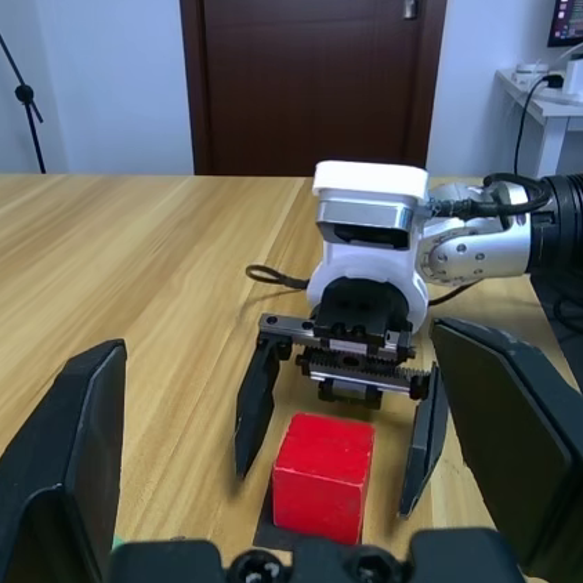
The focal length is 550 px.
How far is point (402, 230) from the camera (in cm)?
22.7
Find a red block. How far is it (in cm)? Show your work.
Pixel: (321, 467)
Edge pixels: (273, 471), (366, 485)
Apparent size = √((366 − 273)² + (485 − 471)²) = 94 px
Actual size ≈ 4.0 cm
Distance from the camera = focal length × actual size ÷ apparent size = 550 × 4.0 ÷ 94 = 23.4 cm
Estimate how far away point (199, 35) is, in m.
1.929
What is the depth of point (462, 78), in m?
1.797
